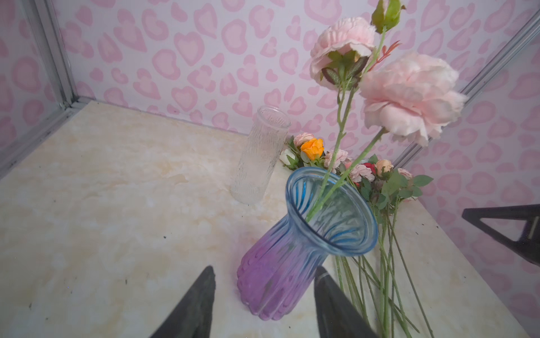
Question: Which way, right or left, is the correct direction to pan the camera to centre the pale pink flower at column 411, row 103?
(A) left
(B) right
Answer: (B)

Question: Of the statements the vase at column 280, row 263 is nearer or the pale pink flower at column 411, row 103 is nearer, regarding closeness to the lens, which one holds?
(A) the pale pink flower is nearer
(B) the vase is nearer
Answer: (A)

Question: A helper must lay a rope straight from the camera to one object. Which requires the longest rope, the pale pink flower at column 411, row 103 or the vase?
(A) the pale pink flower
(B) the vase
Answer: (B)

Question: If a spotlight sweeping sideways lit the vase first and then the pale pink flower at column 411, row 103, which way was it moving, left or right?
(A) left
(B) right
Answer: (B)

